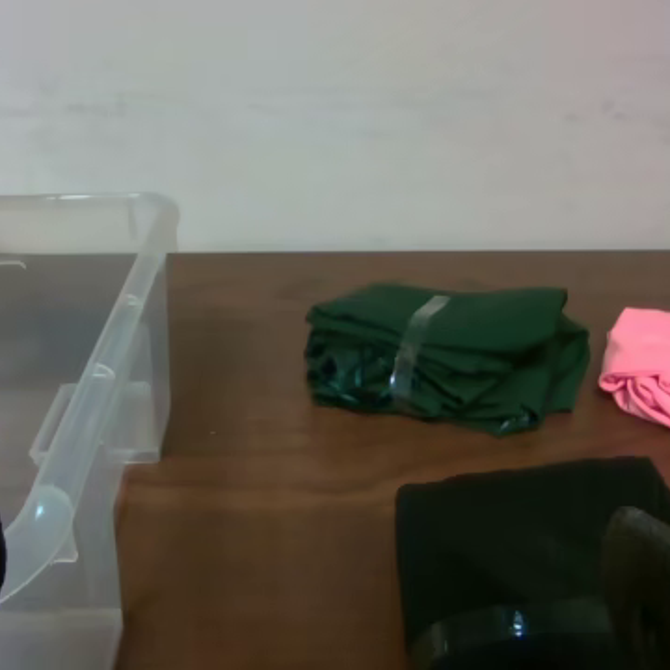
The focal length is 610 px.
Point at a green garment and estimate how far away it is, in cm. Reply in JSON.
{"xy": [503, 347], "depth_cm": 36.9}
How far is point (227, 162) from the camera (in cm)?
58.0
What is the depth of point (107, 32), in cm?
52.5
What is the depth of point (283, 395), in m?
0.408
